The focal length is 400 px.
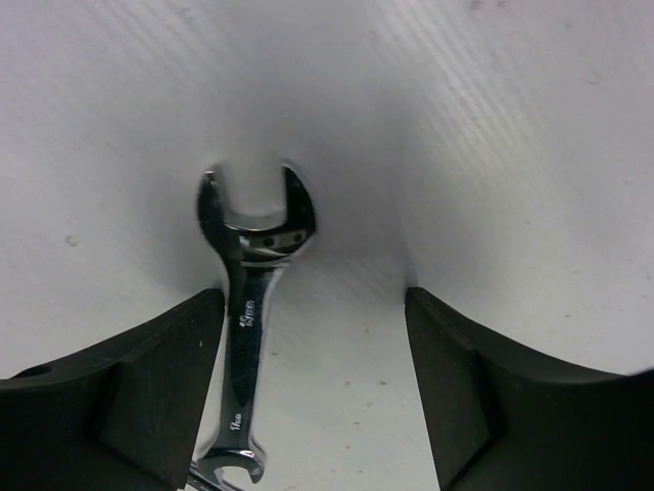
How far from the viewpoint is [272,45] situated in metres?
0.104

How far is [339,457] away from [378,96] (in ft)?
0.592

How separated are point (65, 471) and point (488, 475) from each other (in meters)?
0.076

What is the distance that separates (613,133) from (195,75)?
124mm

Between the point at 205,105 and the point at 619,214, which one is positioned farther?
the point at 619,214

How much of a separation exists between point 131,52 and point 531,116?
0.113 meters

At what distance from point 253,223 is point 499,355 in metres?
0.084

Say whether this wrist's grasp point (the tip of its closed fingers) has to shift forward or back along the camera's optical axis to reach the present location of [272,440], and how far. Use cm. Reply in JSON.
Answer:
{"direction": "forward", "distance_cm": 4.9}

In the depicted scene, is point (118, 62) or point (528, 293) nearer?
point (118, 62)

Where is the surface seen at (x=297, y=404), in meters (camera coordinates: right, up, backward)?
(-0.015, -0.071, -0.184)

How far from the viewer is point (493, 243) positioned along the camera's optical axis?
0.457 ft

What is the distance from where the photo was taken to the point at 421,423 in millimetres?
194

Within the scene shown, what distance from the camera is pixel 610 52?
10.7 centimetres

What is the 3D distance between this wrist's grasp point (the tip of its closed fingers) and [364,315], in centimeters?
2.2

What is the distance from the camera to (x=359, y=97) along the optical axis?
4.41 inches

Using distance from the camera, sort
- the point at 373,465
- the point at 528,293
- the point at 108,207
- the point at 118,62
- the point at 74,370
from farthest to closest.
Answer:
the point at 373,465 > the point at 528,293 > the point at 108,207 > the point at 118,62 > the point at 74,370

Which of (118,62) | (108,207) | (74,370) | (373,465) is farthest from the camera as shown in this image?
(373,465)

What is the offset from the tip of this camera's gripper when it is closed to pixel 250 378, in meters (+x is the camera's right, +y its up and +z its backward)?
(-0.028, -0.039, -0.022)

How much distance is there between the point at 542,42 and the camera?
10.6 cm

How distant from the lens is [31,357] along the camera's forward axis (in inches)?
6.45

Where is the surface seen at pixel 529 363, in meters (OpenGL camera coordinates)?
(0.038, -0.021, -0.075)

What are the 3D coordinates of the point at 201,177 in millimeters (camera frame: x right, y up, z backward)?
(-40, 23, -124)

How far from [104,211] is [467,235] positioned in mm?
121

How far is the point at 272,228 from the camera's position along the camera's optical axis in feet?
0.437

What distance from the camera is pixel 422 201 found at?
0.426ft

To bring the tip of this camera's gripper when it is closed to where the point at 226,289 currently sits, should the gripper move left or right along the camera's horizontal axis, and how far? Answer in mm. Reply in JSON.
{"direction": "left", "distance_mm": 32}
